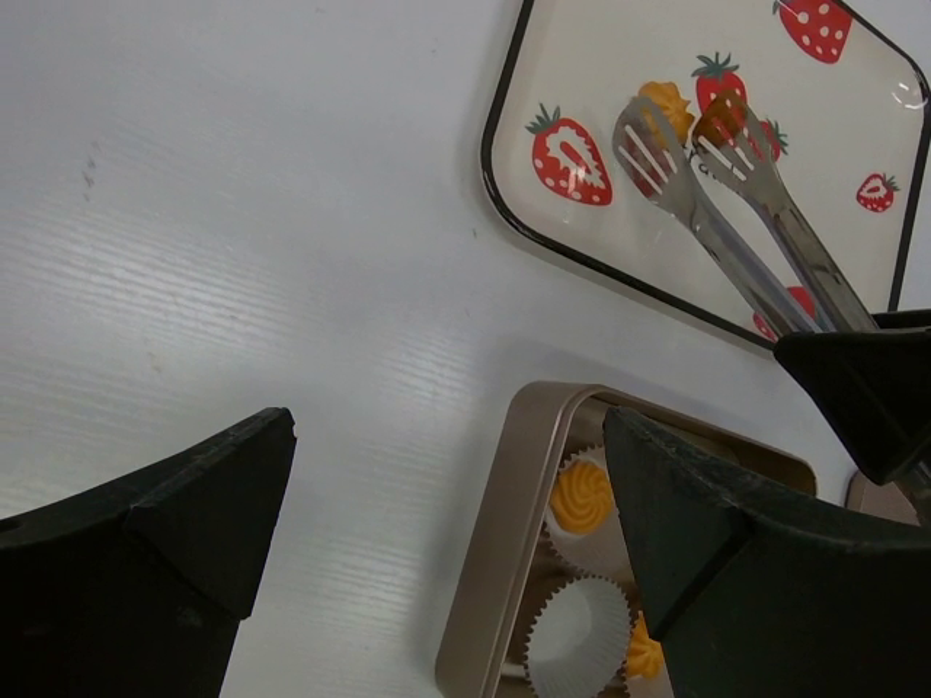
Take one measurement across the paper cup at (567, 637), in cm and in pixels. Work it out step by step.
Actual span ≈ 5.7 cm
Endpoints: (527, 637), (629, 637)
Span in the image = 629 − 527 = 102 px
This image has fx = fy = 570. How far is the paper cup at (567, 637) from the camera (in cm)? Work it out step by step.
Distance = focal length × actual span / span in the image = 570 × 5.7 / 102 = 31.9 cm
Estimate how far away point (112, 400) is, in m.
0.244
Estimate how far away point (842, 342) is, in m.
0.242
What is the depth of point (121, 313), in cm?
24.6
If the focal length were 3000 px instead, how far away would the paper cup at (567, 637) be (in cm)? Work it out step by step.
Distance = focal length × actual span / span in the image = 3000 × 5.7 / 102 = 167.6 cm
